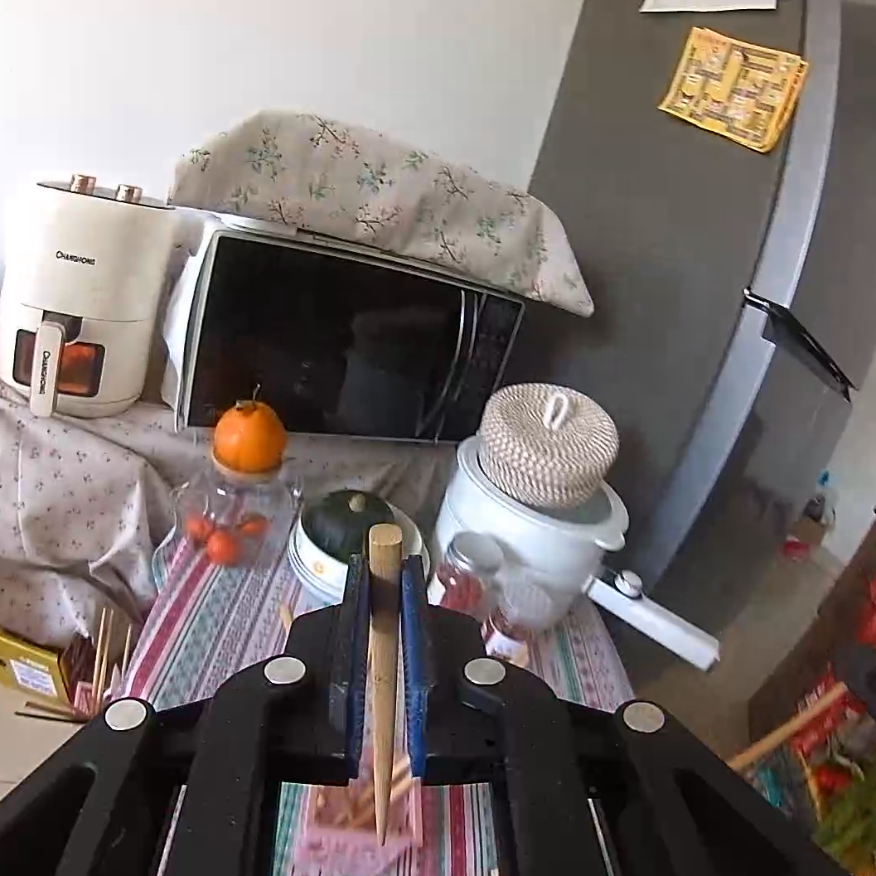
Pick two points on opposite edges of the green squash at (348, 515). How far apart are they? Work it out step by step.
Real size ≈ 9.0 cm
Opposite edges: (317, 546), (371, 494)
Apparent size = √((371 − 317)² + (546 − 494)²) = 75 px
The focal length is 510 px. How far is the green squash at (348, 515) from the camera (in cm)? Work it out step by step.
Depth = focal length × real size / apparent size = 510 × 9.0 / 75 = 61.2 cm
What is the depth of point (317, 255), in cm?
57.2
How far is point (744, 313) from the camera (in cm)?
57.4
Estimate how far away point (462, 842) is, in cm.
34.7
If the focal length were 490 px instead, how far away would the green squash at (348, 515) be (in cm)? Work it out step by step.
Depth = focal length × real size / apparent size = 490 × 9.0 / 75 = 58.8 cm
